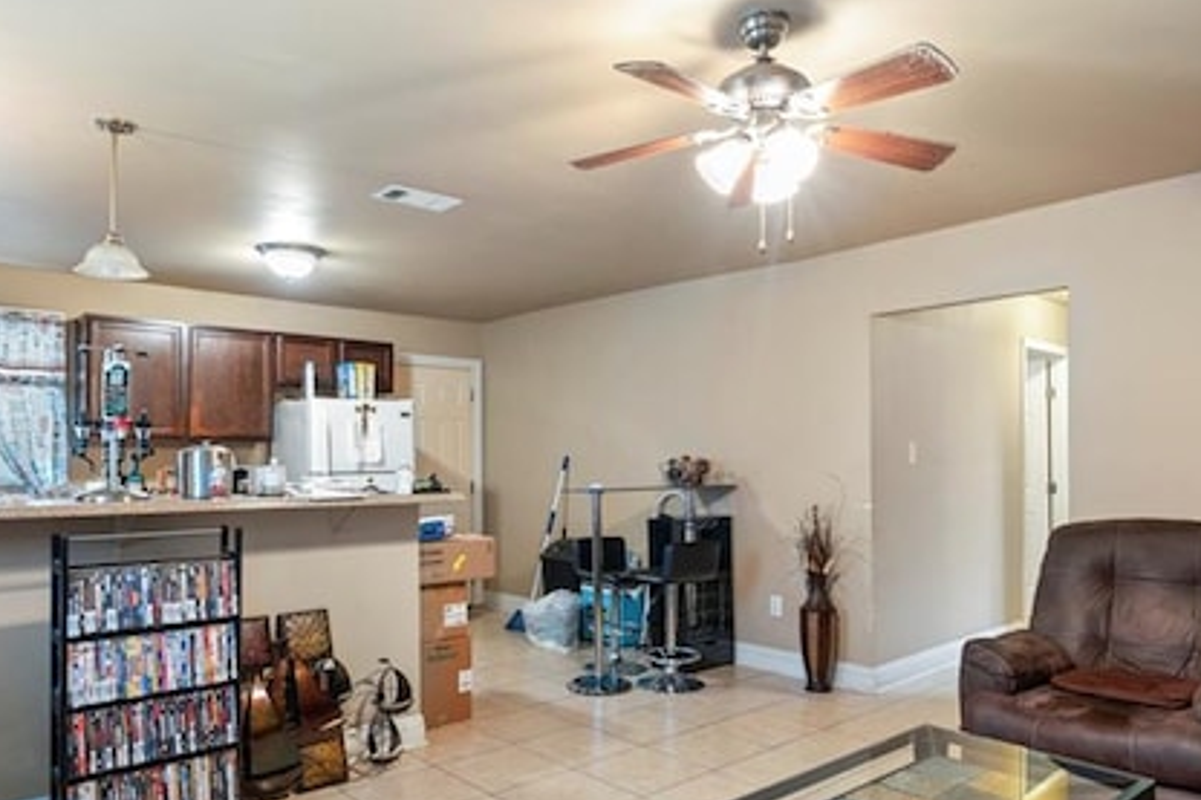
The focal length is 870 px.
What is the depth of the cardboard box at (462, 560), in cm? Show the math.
Edge pixels: (418, 562), (496, 556)
True size ≈ 37.8 cm
Size in the image = √((496 − 418)² + (562 − 556)²) = 78 px
Depth = focal length × true size ÷ size in the image = 870 × 37.8 ÷ 78 = 421.6 cm
